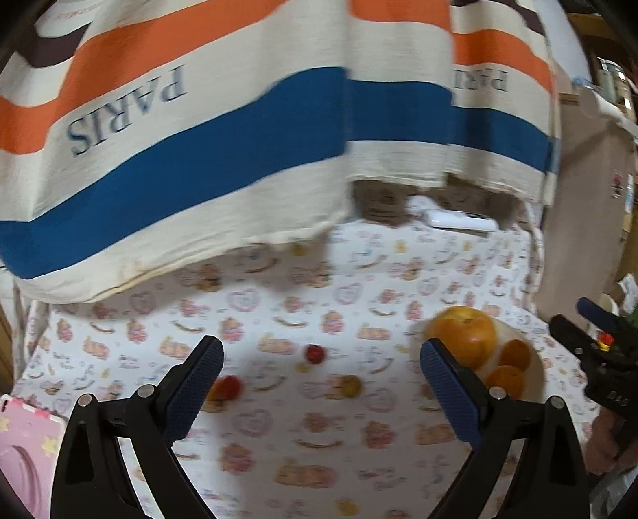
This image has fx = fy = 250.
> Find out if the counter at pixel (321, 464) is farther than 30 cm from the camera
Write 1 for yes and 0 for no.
0
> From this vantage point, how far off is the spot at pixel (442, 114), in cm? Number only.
20.0
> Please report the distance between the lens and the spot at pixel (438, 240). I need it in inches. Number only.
12.8
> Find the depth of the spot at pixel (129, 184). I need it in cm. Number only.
16.1
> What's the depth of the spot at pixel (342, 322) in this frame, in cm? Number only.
32.9
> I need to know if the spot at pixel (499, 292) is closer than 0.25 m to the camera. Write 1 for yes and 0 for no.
0
